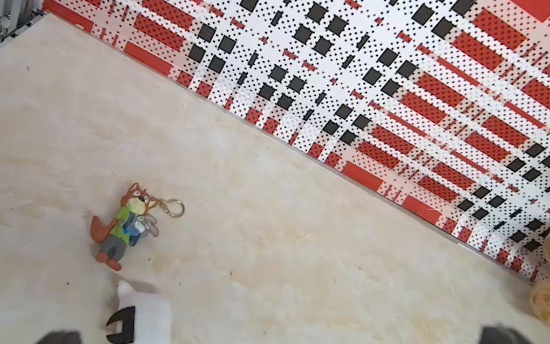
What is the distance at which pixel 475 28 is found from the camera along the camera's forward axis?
50.6 centimetres

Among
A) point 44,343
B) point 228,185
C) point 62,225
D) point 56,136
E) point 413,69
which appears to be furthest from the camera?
point 413,69

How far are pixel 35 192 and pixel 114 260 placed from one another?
0.303 ft

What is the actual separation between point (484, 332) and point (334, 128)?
0.552 metres

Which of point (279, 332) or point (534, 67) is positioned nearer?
point (279, 332)

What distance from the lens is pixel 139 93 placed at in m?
0.525

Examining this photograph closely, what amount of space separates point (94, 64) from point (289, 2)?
0.251m

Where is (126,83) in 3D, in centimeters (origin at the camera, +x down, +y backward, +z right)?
(-10.5, -52.5, -18.4)

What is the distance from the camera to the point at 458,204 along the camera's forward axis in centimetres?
70.6

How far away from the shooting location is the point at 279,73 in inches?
23.22

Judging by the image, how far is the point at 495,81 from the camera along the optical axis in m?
0.553

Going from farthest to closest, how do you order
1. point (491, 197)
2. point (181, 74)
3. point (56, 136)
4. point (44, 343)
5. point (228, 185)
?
point (491, 197) → point (181, 74) → point (228, 185) → point (56, 136) → point (44, 343)

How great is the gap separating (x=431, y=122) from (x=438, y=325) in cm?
24.9

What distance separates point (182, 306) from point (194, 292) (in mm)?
18

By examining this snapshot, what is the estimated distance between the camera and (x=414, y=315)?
21.44 inches

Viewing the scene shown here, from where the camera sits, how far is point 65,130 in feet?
1.433

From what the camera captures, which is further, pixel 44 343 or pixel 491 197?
pixel 491 197

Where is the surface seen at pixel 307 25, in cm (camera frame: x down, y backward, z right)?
(-17.8, -53.4, 4.2)

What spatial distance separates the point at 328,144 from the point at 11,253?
1.445ft

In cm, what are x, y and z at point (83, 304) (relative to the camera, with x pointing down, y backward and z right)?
(9.5, -35.5, -15.1)

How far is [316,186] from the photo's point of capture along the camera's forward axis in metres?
0.603

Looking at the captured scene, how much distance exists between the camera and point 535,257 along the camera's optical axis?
75.4cm

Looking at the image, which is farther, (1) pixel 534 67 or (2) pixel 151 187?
(1) pixel 534 67
